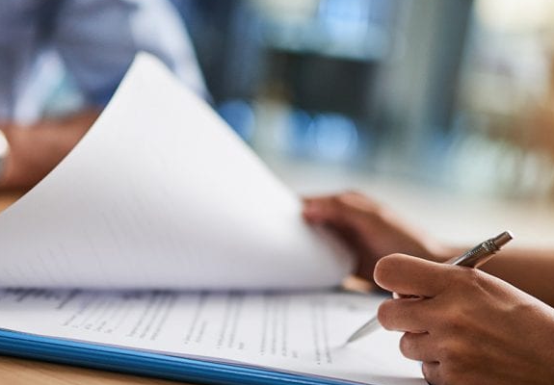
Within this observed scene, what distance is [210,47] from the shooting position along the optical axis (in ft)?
32.1

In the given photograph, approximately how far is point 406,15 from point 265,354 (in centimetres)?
836

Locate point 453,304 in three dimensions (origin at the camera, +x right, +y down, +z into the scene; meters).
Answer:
(0.10, 0.07, 0.40)

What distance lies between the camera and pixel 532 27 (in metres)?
8.32

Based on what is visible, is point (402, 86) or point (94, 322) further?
point (402, 86)

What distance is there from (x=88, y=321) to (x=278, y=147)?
8.04 metres

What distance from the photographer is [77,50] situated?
3.67ft

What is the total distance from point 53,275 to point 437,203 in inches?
229

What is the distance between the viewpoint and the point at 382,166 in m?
8.14

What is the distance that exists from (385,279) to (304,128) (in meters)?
8.86

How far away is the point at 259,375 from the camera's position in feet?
1.22

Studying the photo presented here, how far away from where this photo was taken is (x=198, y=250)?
51 cm

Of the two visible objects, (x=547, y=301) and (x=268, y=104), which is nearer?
(x=547, y=301)

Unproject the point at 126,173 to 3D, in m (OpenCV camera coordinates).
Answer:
(-0.10, -0.01, 0.46)

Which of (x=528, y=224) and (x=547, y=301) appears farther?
(x=528, y=224)

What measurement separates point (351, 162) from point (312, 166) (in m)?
0.83

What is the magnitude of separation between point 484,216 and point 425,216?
65 centimetres

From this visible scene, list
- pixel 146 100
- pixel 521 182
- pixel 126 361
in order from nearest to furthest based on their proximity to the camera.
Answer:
1. pixel 126 361
2. pixel 146 100
3. pixel 521 182

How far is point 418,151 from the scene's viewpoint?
27.4 ft

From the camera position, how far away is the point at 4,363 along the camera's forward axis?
14.4 inches

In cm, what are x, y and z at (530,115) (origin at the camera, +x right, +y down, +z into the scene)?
(268, -80, 750)

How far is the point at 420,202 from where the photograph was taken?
5993mm

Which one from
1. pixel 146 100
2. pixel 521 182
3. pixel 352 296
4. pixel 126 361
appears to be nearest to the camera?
pixel 126 361
